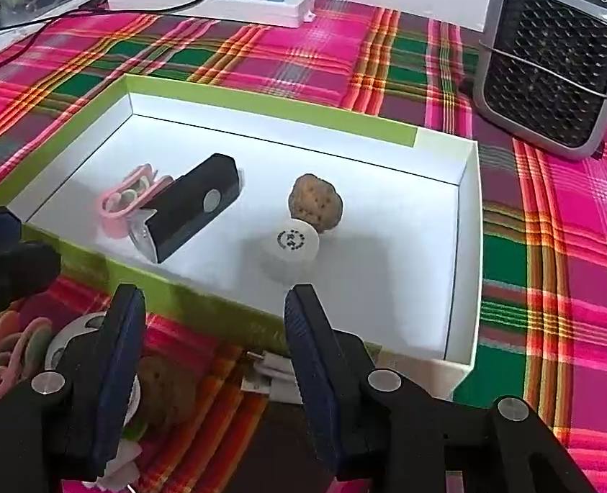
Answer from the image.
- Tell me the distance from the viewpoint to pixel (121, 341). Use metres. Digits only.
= 0.092
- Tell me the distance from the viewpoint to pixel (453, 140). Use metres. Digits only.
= 0.250
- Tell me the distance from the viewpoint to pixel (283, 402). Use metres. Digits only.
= 0.179
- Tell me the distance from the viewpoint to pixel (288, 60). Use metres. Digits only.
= 0.378
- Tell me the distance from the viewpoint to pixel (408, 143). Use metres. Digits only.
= 0.260
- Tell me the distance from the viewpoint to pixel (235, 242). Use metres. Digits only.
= 0.232
